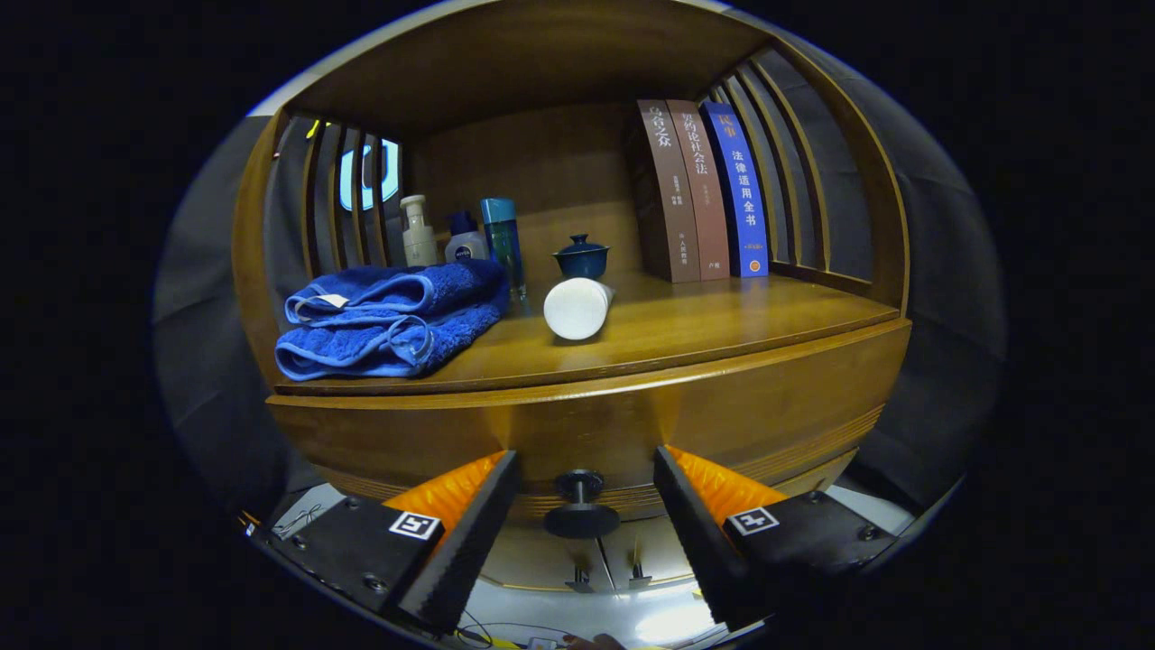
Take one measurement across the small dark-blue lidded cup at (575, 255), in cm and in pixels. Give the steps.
Physical span: about 6.4 cm
Edge pixels: (553, 255), (606, 257)
Span in pixels = sqrt((606 - 553)^2 + (257 - 255)^2) = 53 px
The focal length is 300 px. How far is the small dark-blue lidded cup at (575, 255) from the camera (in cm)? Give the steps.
Depth = focal length * physical span / span in pixels = 300 * 6.4 / 53 = 36.2 cm
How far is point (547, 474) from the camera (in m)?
0.133
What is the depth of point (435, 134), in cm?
36.1
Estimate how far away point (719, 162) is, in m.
0.253
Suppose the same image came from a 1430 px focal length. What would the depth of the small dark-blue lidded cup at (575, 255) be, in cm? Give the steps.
Depth = focal length * physical span / span in pixels = 1430 * 6.4 / 53 = 172.7 cm
